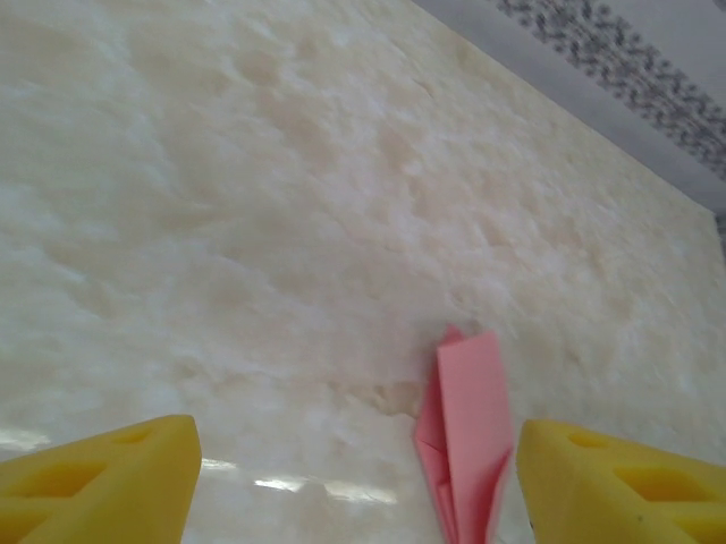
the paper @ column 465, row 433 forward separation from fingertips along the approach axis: 7.0 in
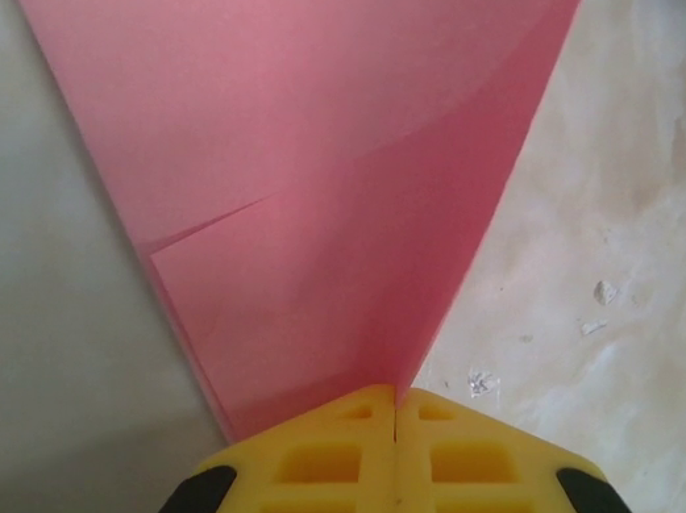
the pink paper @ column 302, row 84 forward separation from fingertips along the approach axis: 1.0 in
